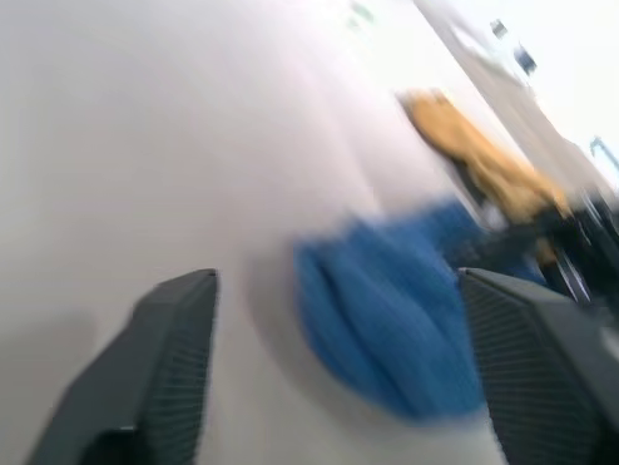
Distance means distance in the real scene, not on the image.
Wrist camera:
The distance separating pixel [366, 219] and pixel [510, 75] is roughly 56.9 cm.
From where the picture was taken, pixel [486, 198] is about 32.9 cm away.
From where the picture was taken, pixel [19, 258] is about 11.3 cm away.
Pixel [140, 365] appears at a camera distance of 6.8 cm.
distance from pixel [426, 100] to pixel [19, 258] is roughly 32.1 cm
Pixel [113, 349] sits 7.2 cm from the camera.
